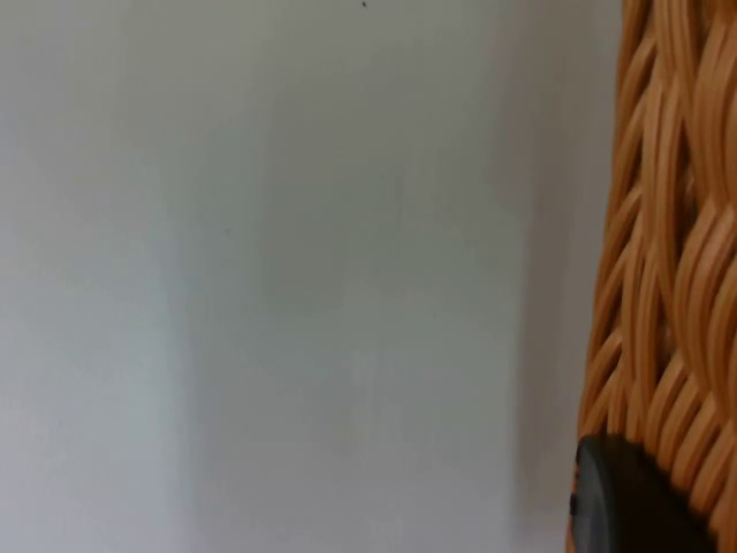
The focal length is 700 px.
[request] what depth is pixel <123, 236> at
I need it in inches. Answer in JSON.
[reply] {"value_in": 6.7}
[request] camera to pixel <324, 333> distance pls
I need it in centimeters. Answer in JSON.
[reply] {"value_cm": 19.6}
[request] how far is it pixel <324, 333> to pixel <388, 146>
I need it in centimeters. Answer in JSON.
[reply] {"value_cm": 5.4}
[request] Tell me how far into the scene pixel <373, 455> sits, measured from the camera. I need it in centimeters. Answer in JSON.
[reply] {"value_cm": 21.1}
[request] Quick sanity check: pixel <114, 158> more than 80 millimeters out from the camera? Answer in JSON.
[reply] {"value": true}
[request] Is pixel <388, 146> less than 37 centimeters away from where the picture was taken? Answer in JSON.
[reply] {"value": true}
